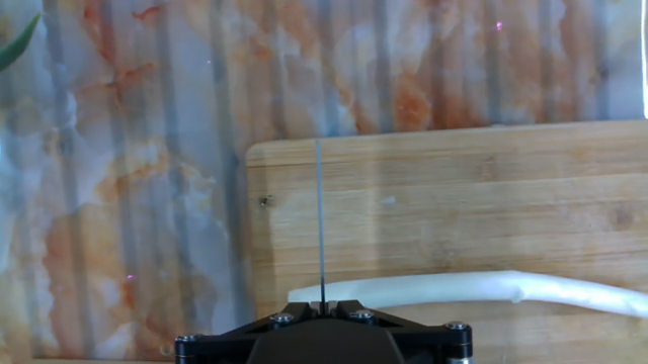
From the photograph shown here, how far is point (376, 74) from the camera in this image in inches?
13.41

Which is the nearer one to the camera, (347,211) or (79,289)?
(347,211)

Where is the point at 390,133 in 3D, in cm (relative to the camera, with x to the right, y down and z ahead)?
(4.5, -3.9, 32.8)

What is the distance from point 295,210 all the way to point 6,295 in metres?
0.24

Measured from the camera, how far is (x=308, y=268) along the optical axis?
13.15 inches

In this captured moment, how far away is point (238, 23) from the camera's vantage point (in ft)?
1.11

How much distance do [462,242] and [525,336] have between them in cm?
8.4

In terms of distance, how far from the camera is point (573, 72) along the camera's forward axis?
0.34 m

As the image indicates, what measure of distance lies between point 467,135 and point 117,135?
0.26 metres

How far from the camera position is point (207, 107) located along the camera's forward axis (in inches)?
13.51

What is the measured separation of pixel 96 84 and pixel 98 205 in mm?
91

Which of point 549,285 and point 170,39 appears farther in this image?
point 170,39

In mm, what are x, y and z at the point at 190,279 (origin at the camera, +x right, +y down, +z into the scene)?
(-106, 70, 353)

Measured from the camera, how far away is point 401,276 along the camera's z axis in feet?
1.06

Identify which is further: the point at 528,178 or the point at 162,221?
the point at 162,221

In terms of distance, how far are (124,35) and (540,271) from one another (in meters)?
0.35

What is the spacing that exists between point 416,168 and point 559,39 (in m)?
0.14

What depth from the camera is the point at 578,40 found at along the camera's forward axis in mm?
338

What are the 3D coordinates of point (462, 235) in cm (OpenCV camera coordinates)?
(9.7, 3.4, 33.1)

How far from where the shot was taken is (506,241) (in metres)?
0.33

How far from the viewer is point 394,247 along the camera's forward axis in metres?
0.33
